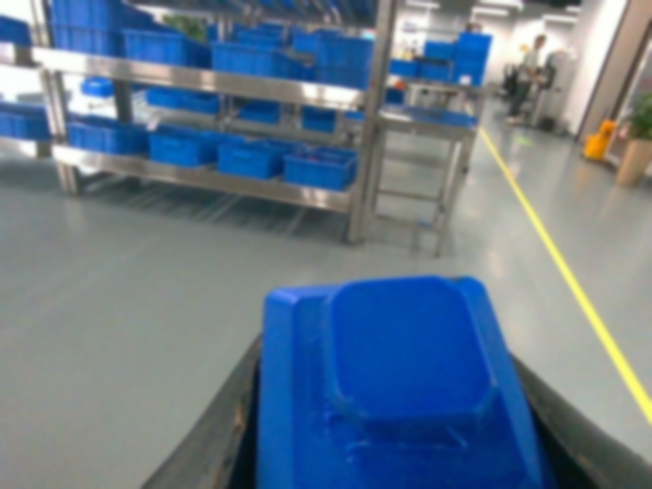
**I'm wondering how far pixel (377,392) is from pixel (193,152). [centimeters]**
They're about 256 cm apart.

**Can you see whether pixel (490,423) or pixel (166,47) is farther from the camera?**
I'd go with pixel (166,47).

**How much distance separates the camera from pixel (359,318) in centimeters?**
Roughly 7 cm.

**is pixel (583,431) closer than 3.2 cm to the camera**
No.

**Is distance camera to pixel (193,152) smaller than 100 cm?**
No.

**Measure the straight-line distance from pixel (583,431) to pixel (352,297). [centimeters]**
About 4 cm apart.

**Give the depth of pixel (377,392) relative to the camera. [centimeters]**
Roughly 6 cm.

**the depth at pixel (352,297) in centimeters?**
Depth: 7 cm.

